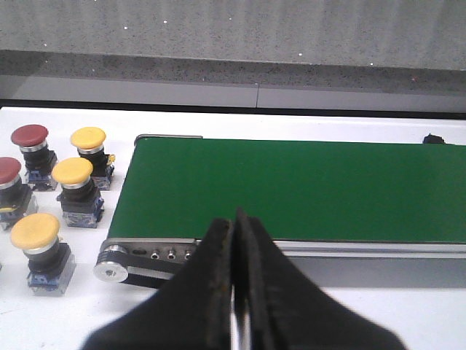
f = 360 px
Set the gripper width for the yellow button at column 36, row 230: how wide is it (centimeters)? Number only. 3.7
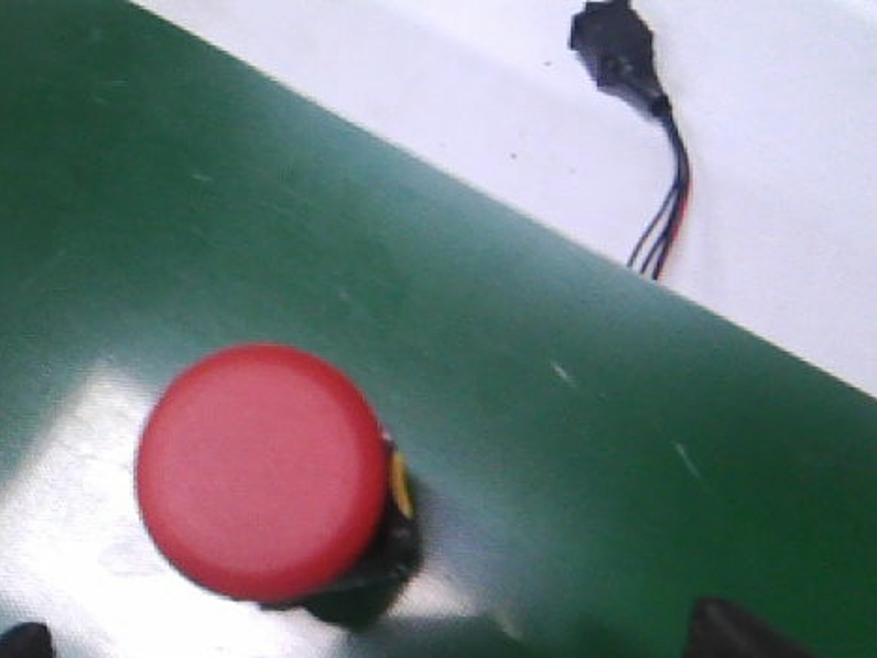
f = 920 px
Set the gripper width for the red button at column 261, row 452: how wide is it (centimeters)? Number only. 3.3
